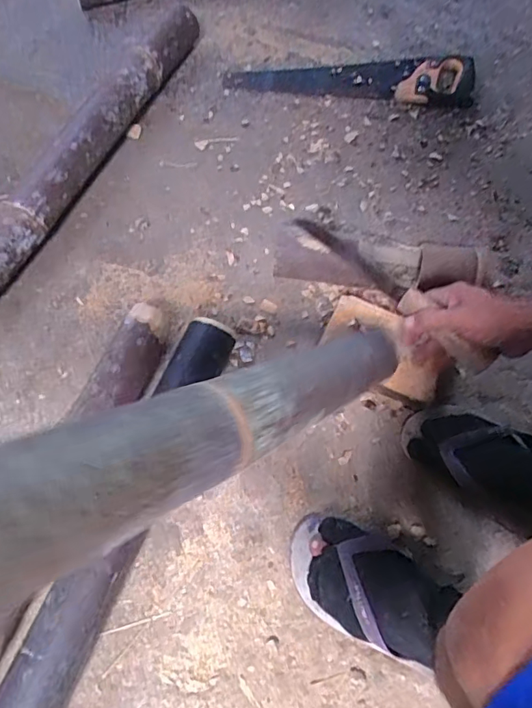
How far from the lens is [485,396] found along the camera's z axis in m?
0.694

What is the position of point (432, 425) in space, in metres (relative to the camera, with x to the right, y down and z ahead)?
(0.216, 0.093, 0.651)

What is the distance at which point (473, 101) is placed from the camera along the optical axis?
90.8 centimetres

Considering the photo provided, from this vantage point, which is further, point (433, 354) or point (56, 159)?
point (56, 159)

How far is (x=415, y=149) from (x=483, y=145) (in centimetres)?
12.6

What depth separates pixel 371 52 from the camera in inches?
37.51

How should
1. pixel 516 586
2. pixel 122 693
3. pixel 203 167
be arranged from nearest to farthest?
pixel 516 586 < pixel 122 693 < pixel 203 167

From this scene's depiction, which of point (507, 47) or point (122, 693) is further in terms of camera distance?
point (507, 47)

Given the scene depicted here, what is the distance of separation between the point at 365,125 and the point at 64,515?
867 millimetres

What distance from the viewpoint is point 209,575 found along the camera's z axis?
60.0cm

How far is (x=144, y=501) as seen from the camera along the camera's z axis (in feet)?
0.812

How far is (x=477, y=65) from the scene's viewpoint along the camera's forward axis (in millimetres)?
932

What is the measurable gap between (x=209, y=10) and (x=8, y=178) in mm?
510

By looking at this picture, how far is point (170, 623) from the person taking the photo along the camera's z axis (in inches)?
22.84

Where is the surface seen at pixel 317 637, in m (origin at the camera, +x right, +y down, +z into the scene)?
(0.059, 0.328, 0.579)

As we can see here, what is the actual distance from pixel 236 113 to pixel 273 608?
31.43 inches

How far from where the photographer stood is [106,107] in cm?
81.1

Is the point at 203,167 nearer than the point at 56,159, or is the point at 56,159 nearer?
the point at 56,159

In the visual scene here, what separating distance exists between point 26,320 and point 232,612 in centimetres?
48.7

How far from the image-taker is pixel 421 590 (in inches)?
21.38

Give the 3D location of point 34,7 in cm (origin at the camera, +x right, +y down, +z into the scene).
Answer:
(-46.3, -69.2, 100.1)

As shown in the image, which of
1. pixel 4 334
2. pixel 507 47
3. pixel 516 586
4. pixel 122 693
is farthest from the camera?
pixel 507 47

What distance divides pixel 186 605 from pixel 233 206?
591 mm
